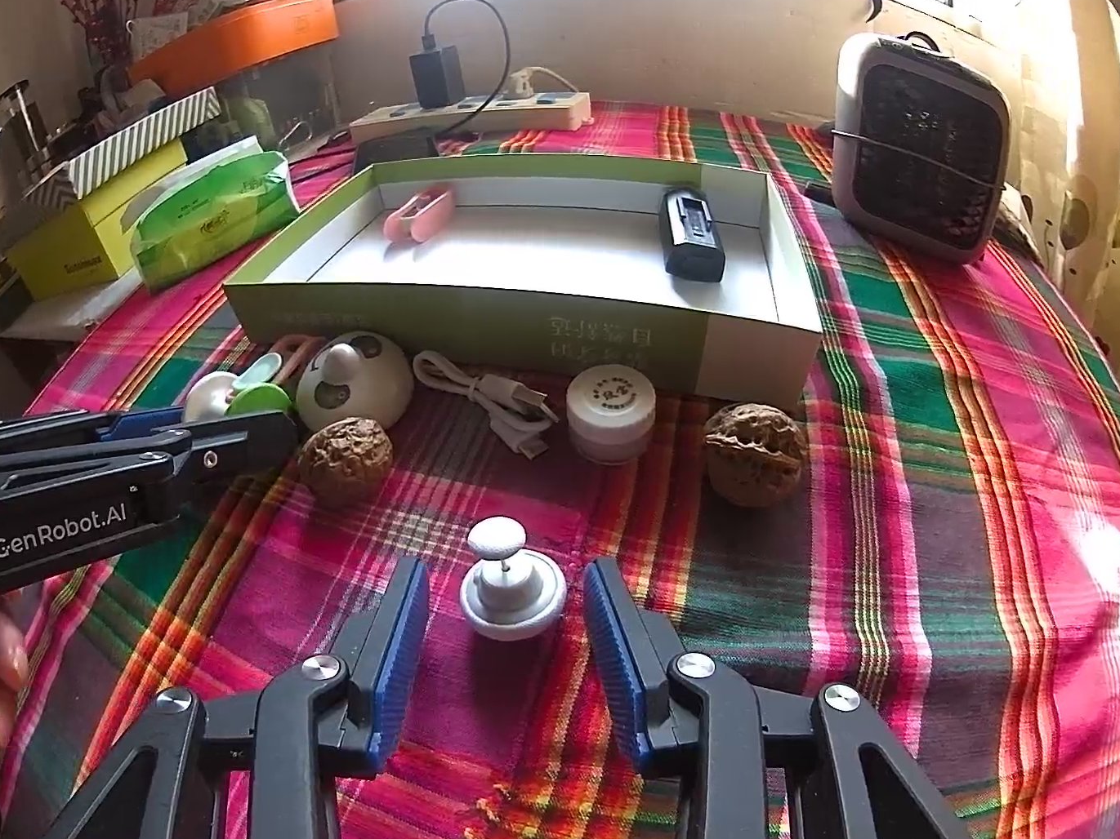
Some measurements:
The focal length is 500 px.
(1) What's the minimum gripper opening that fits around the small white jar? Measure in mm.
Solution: 25 mm
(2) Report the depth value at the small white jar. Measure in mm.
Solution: 145 mm
